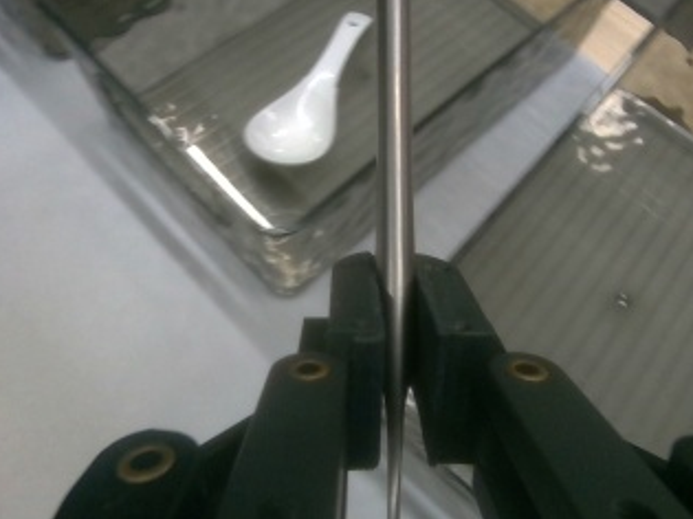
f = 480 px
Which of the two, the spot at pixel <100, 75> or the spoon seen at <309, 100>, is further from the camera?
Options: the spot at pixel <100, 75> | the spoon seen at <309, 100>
the spoon seen at <309, 100>
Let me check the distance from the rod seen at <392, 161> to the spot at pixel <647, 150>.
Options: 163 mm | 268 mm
268 mm
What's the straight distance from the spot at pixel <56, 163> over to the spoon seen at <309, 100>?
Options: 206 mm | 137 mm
137 mm
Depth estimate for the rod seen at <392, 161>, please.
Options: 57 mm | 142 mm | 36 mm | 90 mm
90 mm
